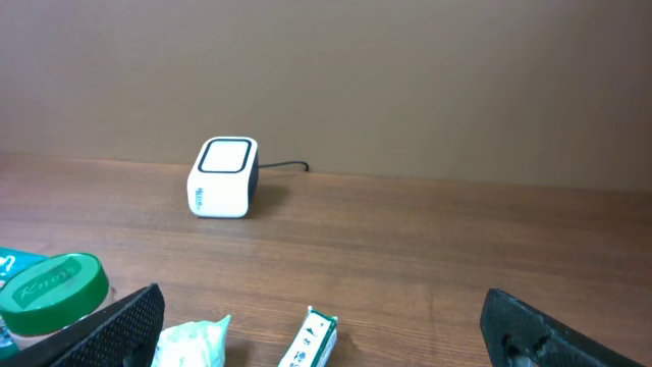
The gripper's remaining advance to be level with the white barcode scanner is 364 millimetres.
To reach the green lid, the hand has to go left.
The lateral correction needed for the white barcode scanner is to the left.
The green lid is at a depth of 240 millimetres.
